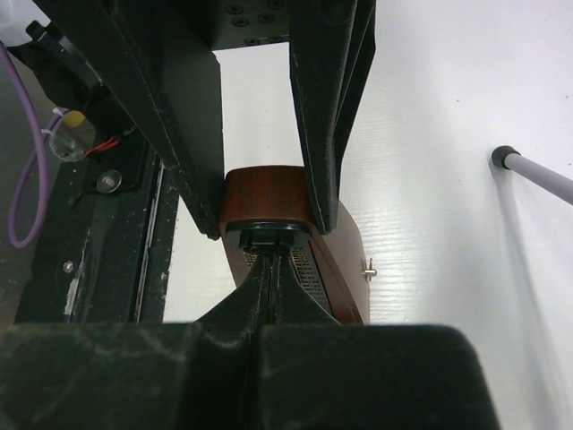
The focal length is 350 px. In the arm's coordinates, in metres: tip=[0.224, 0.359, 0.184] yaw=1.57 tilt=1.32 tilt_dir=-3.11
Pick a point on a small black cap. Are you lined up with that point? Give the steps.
Small black cap: pixel (264, 236)
Spot straight below the gripper: (274, 263)
Gap right in the picture ≈ 0.000 m
Gap up in the picture ≈ 0.004 m
Picture right, in the arm's axes = (cos(yaw), sin(yaw)) = (cos(1.57), sin(1.57)) = (0.001, 1.000)
Picture up, in the arm's axes = (-sin(yaw), cos(yaw)) = (-1.000, 0.001)
Move = gap right × picture right + gap up × picture up = 0.000 × (0.001, 1.000) + 0.004 × (-1.000, 0.001) = (-0.004, 0.000) m
Goal = tip + move = (0.224, 0.359) + (-0.004, 0.000) = (0.220, 0.359) m
Length of the move = √((-0.004)² + 0.000²) = 0.004 m
Lined up (within 0.02 m)? 0.004 < 0.02, so yes
